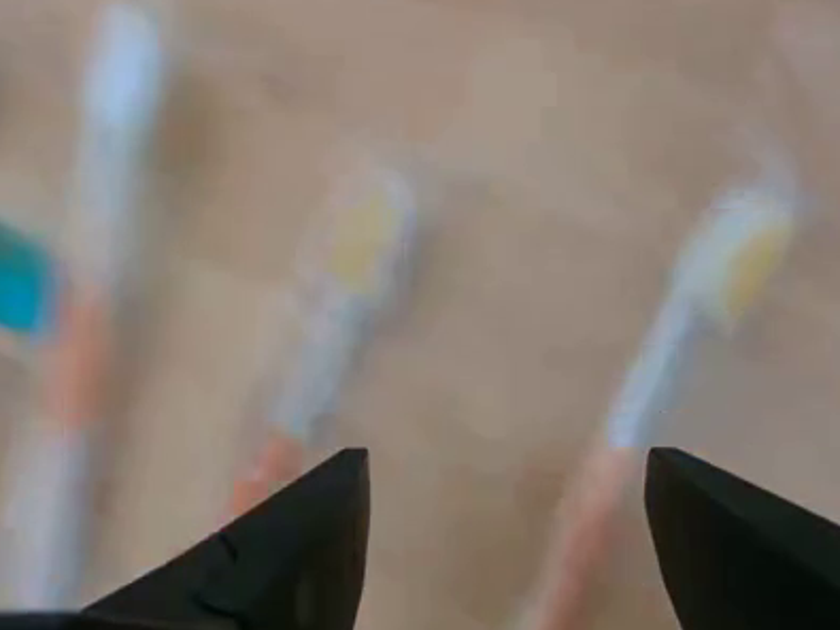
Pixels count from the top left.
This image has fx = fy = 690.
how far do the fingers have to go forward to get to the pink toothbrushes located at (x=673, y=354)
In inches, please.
2.2
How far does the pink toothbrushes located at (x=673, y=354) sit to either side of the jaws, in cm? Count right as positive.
4.4
